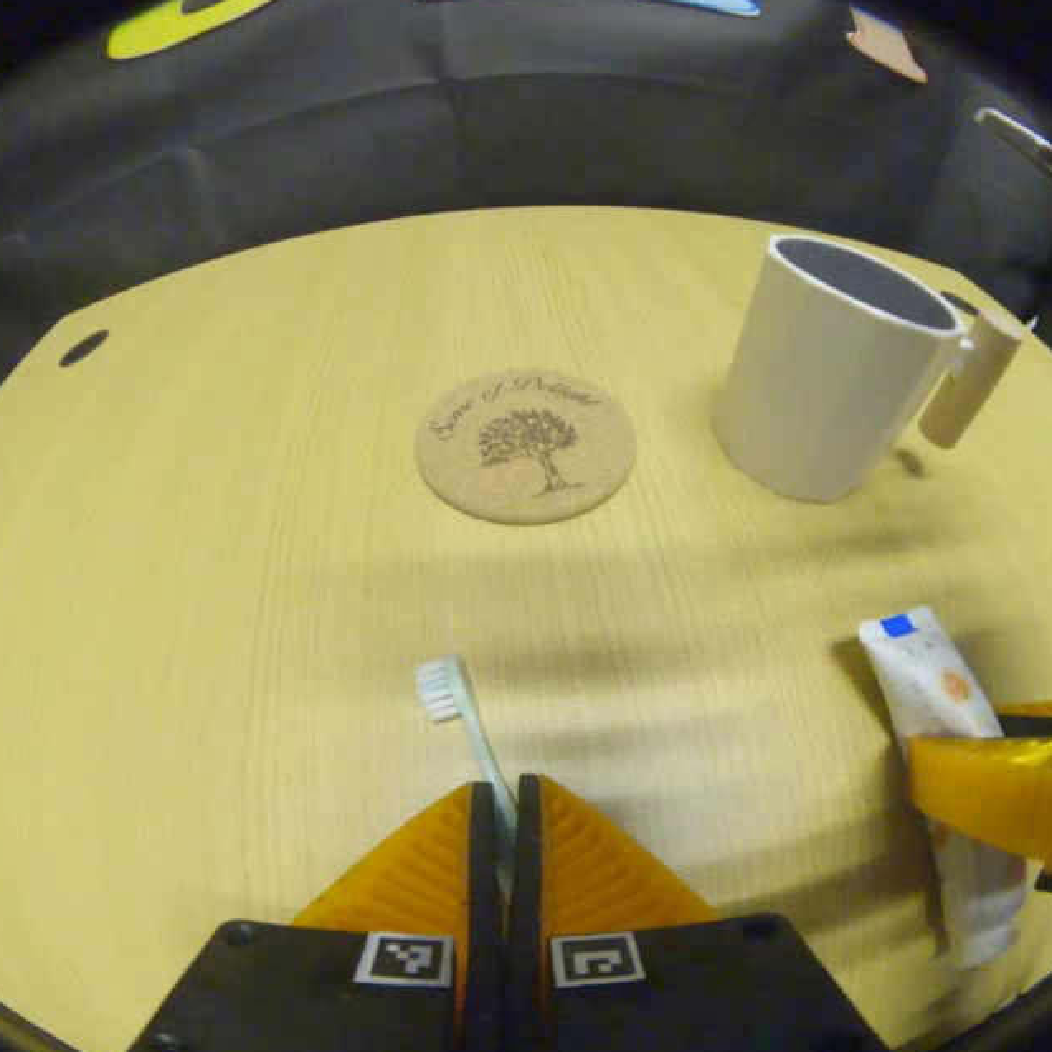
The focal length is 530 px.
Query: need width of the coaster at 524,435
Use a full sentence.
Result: From the image, the width of the coaster at 524,435 is estimated at 10.4 centimetres.
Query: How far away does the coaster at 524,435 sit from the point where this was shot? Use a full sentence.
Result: Seen from the camera, the coaster at 524,435 lies at a depth of 24.4 centimetres.
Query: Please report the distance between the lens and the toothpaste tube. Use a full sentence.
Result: The camera's distance to the toothpaste tube comes out to 14.3 centimetres.
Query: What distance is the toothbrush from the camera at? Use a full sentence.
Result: The camera depth at the toothbrush is 18.5 centimetres.
